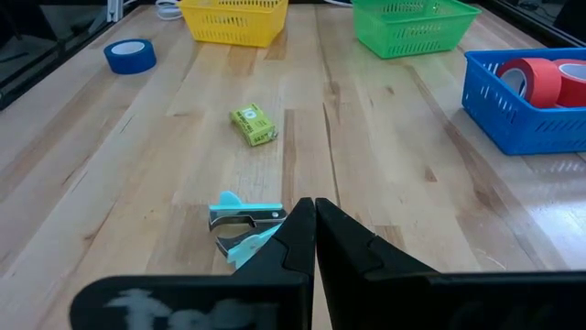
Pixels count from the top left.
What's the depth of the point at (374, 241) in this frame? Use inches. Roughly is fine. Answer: 3
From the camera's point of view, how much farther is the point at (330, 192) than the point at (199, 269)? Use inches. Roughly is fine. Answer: 2
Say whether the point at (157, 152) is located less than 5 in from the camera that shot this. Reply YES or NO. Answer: NO.
